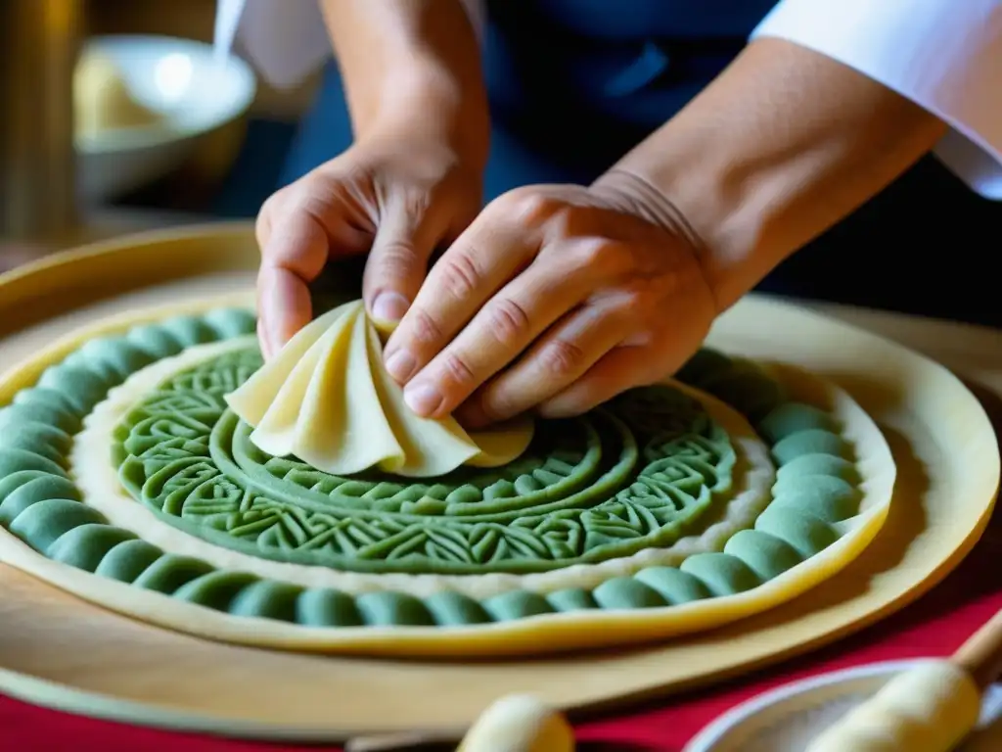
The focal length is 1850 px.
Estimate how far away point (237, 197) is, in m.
1.804
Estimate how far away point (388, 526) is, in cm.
74.9
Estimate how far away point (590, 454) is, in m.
0.815
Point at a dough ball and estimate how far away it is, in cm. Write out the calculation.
Location: (106, 98)
Endpoints: (77, 66), (129, 127)
Apparent size = √((129 - 77)² + (127 - 66)²) = 80 px
Actual size ≈ 7.8 cm
Distance = focal length · actual size / apparent size = 1850 · 7.8 / 80 = 180.4 cm
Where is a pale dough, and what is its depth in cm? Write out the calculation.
Location: (350, 582)
Endpoints: (75, 482), (747, 527)
Apparent size = √((747 - 75)² + (527 - 482)²) = 674 px
Actual size ≈ 27.9 cm
Distance = focal length · actual size / apparent size = 1850 · 27.9 / 674 = 76.6 cm
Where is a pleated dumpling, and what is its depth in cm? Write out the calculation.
Location: (356, 409)
Endpoints: (253, 376), (515, 457)
Apparent size = √((515 - 253)² + (457 - 376)²) = 274 px
Actual size ≈ 11.9 cm
Distance = focal length · actual size / apparent size = 1850 · 11.9 / 274 = 80.3 cm
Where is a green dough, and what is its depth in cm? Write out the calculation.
Location: (429, 518)
Endpoints: (123, 478), (724, 493)
Apparent size = √((724 - 123)² + (493 - 478)²) = 601 px
Actual size ≈ 25.3 cm
Distance = focal length · actual size / apparent size = 1850 · 25.3 / 601 = 77.9 cm
